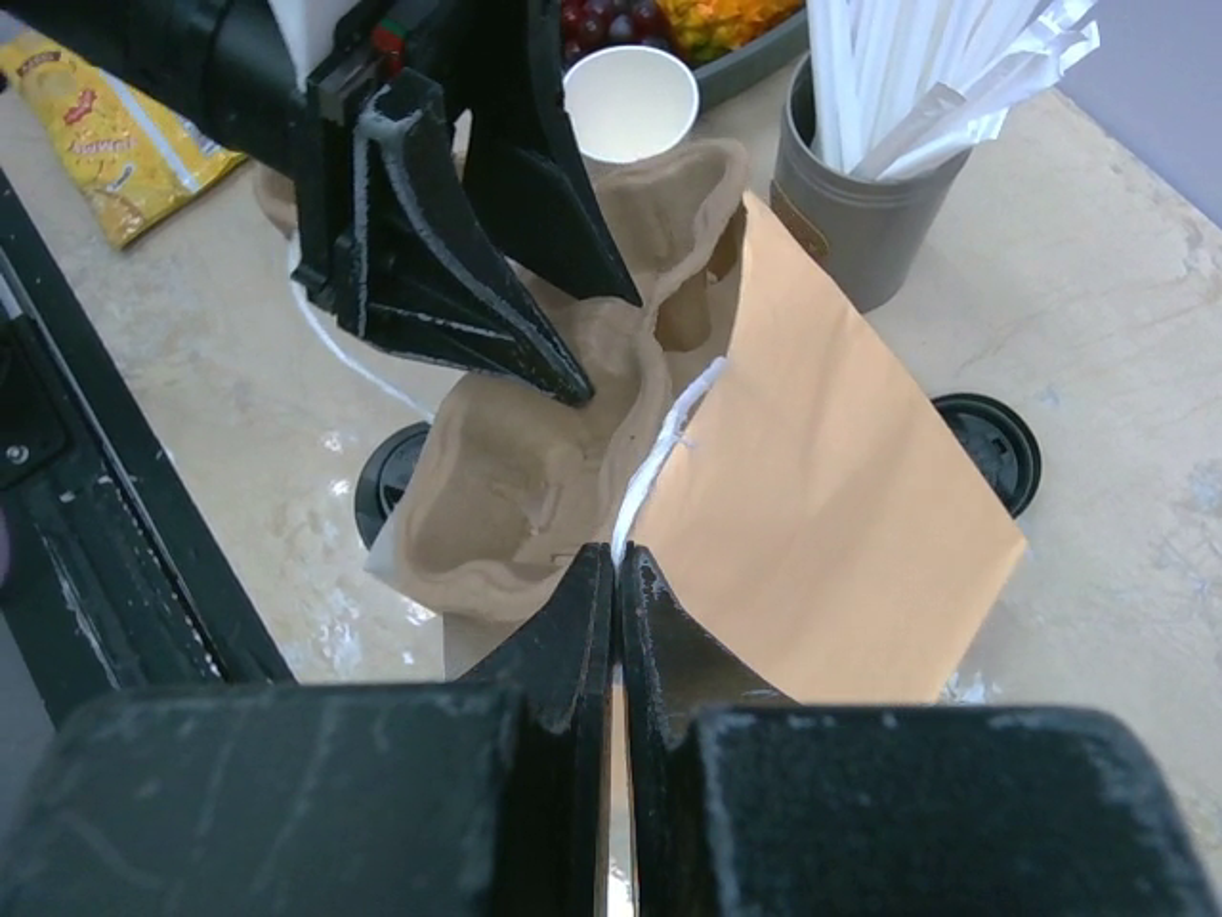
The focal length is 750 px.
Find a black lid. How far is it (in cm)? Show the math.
Location: (999, 440)
Opposite edges: (965, 394), (1035, 492)
Span in pixels = √((1035 - 965)² + (492 - 394)²) = 120 px
Actual span ≈ 7.5 cm
Distance = focal length × actual span / span in pixels = 750 × 7.5 / 120 = 46.9 cm
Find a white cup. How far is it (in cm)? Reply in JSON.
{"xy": [631, 94], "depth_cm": 48.6}
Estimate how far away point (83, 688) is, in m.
0.510
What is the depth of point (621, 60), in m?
0.475
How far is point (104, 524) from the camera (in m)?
0.543
